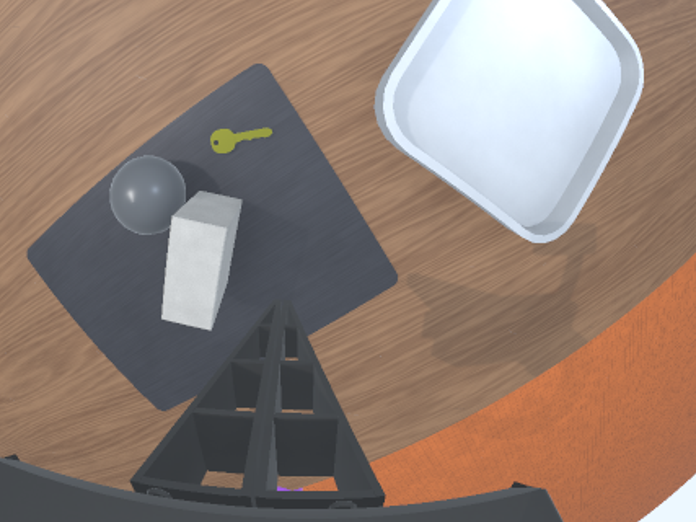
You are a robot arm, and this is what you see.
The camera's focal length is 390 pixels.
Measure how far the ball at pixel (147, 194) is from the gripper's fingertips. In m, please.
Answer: About 0.131 m
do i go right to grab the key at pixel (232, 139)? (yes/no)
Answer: No
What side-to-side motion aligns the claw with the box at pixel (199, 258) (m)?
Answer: Left: 0.054 m
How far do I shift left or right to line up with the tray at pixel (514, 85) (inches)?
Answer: Right: 7.2 in
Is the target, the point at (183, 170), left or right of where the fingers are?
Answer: Left
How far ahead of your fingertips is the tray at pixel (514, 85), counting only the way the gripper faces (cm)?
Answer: About 15.2 cm
